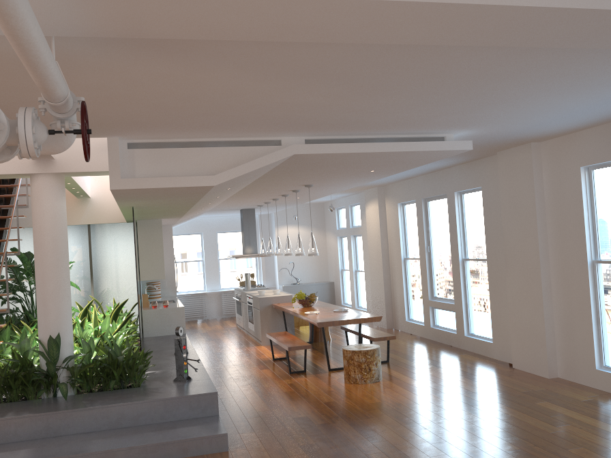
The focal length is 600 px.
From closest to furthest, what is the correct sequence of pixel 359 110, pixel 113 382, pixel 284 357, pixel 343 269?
pixel 359 110, pixel 113 382, pixel 284 357, pixel 343 269

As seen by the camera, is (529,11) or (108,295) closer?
(529,11)

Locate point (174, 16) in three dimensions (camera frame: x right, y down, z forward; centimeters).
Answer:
(-51, -83, 234)

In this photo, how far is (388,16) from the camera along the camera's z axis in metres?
2.50

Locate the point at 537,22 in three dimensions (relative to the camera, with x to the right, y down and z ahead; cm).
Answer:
(103, -92, 270)

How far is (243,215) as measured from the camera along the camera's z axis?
1266cm

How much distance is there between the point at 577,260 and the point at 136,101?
16.2ft

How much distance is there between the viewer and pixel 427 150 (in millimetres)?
5809

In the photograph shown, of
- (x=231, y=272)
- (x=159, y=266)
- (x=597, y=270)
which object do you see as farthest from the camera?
(x=231, y=272)

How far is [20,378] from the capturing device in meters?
5.71

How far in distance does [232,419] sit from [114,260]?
5.09 m

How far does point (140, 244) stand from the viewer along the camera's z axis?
32.0 ft

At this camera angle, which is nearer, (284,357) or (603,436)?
(603,436)

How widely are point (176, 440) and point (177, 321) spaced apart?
4.95 m

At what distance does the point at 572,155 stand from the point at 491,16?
14.6 feet

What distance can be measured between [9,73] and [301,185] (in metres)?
5.49

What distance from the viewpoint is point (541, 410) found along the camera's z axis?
5725 mm

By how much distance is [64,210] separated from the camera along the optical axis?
610 cm

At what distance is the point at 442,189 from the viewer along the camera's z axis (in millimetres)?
9341

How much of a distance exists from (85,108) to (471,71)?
233 cm

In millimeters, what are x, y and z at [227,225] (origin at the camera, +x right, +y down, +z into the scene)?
(-1971, -77, 15232)

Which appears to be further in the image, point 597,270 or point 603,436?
point 597,270

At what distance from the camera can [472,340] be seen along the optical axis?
8.71 metres
